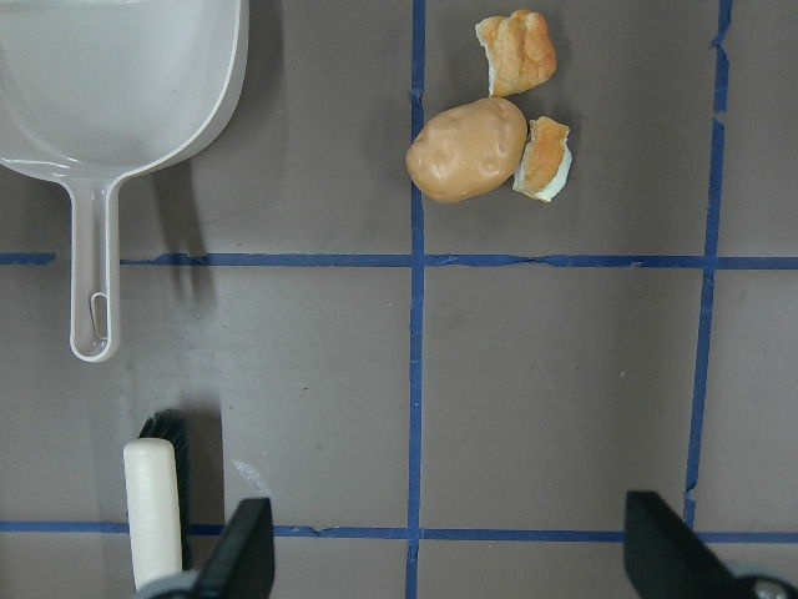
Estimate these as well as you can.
Horizontally in the frame, is the brush handle at 151,474 to the right or left of the hand? left
Does moving the gripper forward 56 cm result in the fingertips stopping short of the dustpan handle at 95,199? True or false? false
i'm wondering: would 56 cm forward take the fingertips past the brush handle at 151,474? True or false? true
Compared to the dustpan handle at 95,199, is the brush handle at 151,474 down or up on screen? down
